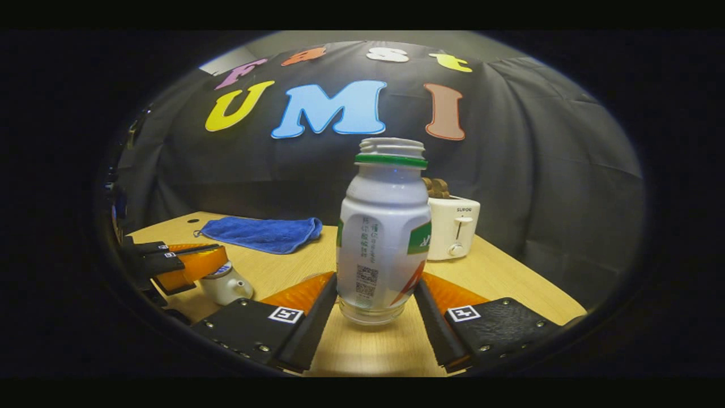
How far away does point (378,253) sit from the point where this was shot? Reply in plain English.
Around 9.3 centimetres.
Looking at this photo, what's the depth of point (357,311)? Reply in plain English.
About 11.8 centimetres.
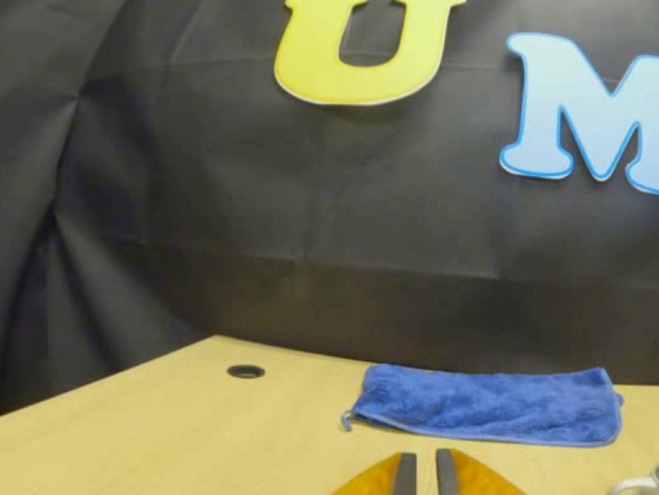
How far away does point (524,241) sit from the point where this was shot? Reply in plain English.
Around 63.2 centimetres.
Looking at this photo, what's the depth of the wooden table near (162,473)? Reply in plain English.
About 30.7 centimetres.
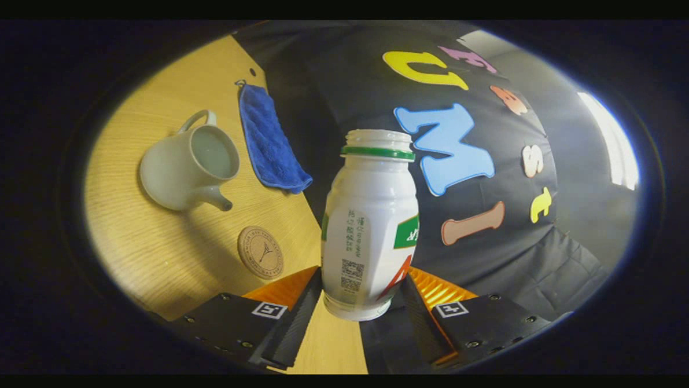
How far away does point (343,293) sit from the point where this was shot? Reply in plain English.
Around 10.3 centimetres.
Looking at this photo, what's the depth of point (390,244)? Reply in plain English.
About 8.9 centimetres.
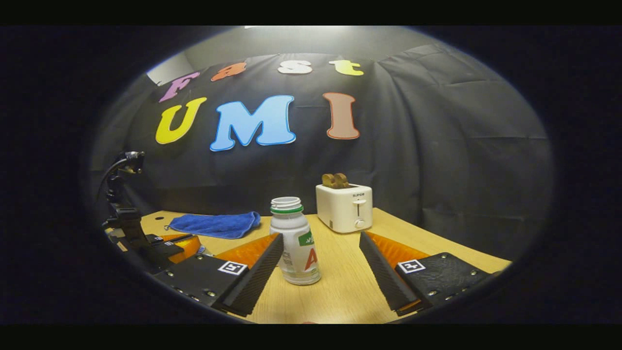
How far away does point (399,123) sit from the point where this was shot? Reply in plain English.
Around 62.5 centimetres.
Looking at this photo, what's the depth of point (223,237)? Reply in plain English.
About 37.1 centimetres.
